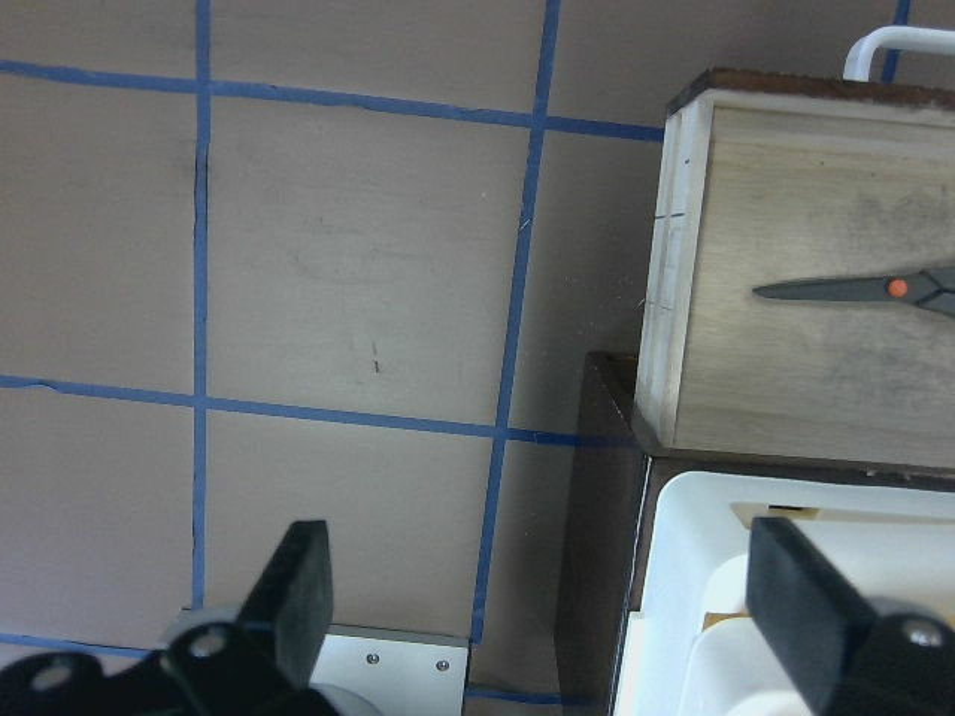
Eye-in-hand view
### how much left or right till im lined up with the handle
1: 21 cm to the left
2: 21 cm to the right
2

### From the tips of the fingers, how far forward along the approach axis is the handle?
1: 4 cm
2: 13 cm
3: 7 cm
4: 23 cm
4

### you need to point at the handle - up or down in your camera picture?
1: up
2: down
1

